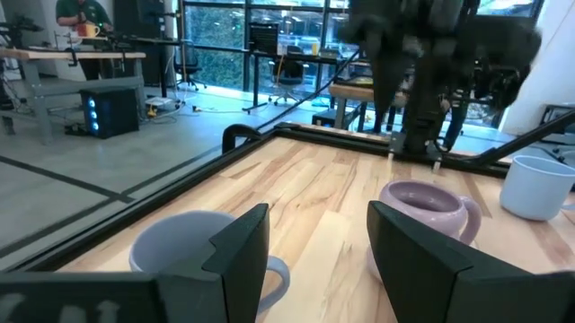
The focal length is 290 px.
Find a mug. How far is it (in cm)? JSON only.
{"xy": [540, 178], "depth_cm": 45.9}
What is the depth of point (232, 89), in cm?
501.6
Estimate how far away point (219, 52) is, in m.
4.861
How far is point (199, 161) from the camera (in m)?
2.620
